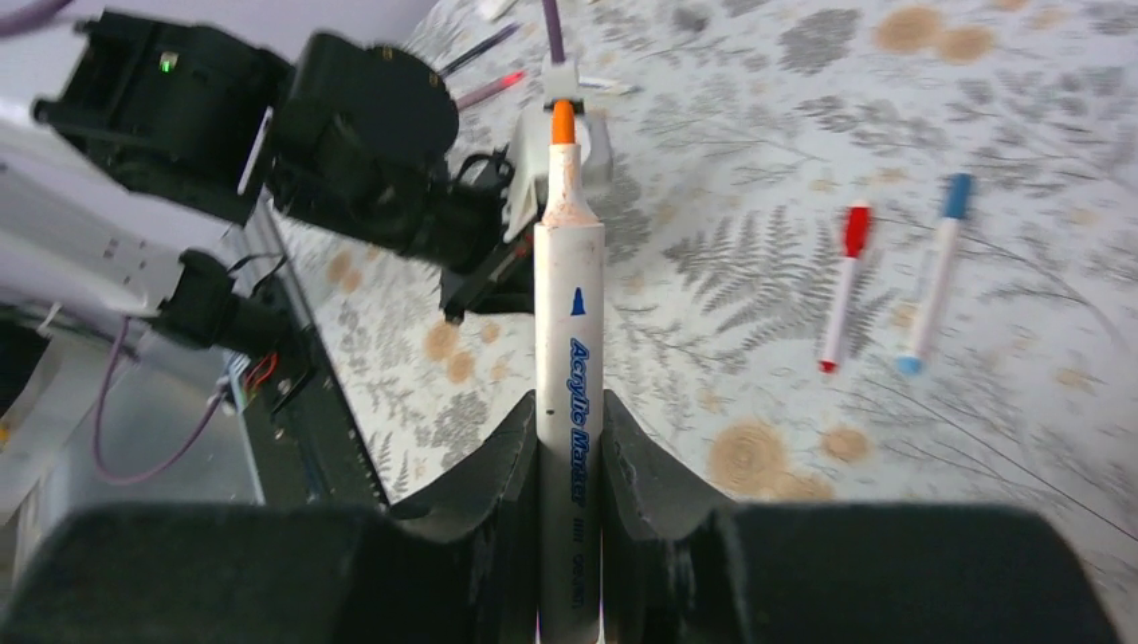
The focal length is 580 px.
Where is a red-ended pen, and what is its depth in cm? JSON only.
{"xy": [859, 211], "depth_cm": 35.1}
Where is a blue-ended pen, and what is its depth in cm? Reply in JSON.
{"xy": [910, 361], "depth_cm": 30.8}
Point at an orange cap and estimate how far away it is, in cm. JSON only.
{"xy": [562, 137], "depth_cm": 10.3}
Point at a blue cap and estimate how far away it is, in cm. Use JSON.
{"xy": [961, 180], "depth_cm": 33.1}
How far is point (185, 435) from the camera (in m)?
0.689
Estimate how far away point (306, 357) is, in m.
0.609
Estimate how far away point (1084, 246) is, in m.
0.295
